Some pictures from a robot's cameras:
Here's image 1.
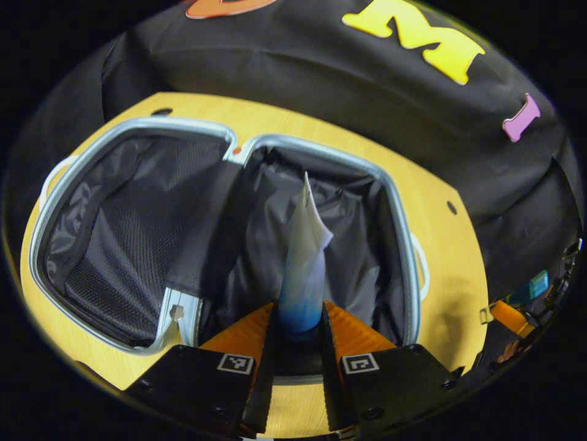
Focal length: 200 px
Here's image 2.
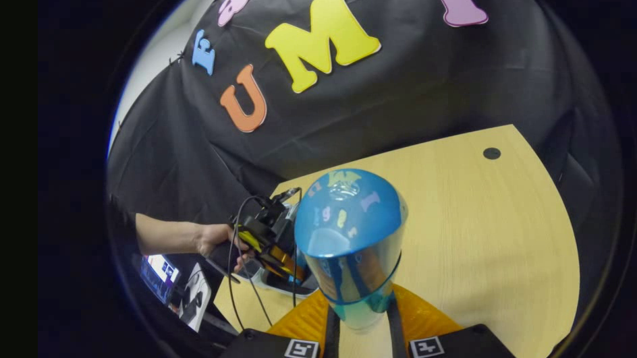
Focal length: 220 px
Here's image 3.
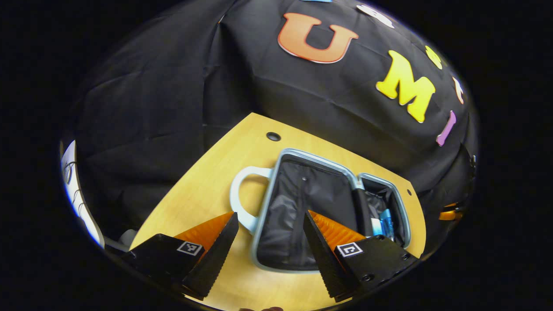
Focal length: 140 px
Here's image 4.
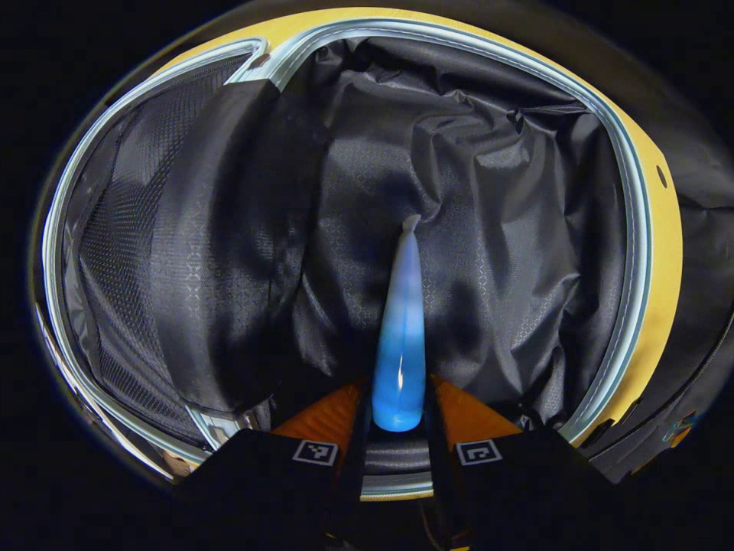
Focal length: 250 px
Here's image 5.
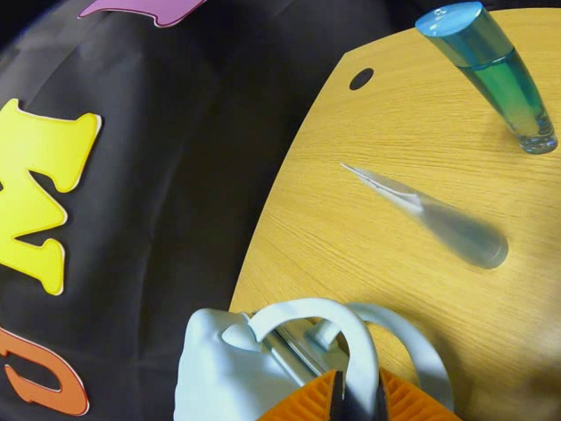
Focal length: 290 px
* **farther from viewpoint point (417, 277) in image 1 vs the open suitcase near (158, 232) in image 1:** Point (417, 277) in image 1
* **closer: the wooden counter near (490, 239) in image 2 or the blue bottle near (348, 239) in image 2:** The blue bottle
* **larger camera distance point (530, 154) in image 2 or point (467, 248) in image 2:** Point (530, 154) in image 2
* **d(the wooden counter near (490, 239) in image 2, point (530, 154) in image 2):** 324 millimeters
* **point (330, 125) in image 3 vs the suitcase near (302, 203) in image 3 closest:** The suitcase near (302, 203) in image 3
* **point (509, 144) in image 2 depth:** 449 millimeters
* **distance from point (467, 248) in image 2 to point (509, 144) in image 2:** 399 millimeters
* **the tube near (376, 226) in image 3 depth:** 266 millimeters
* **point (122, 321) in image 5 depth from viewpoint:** 458 millimeters
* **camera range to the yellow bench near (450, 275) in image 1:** 315 millimeters
